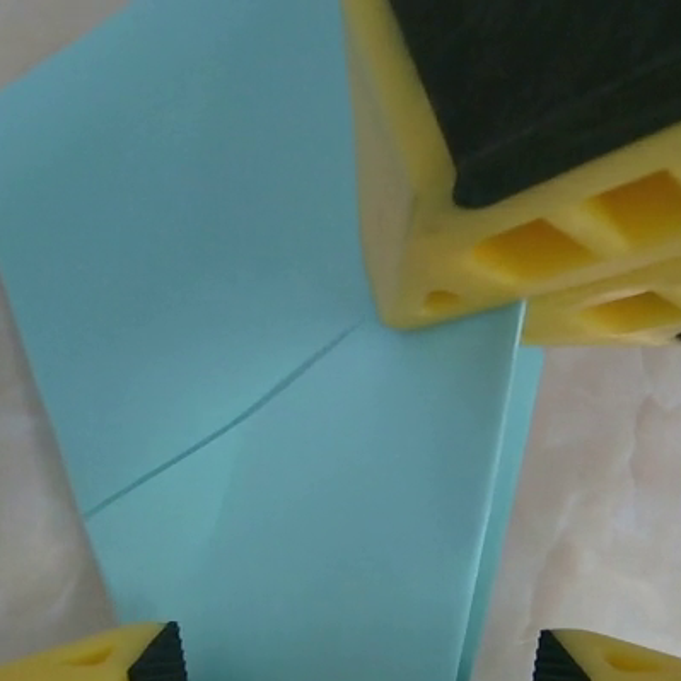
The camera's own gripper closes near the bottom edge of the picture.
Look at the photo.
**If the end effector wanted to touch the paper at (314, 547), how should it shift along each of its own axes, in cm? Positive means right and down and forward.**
(-0.7, -1.0, +1.3)

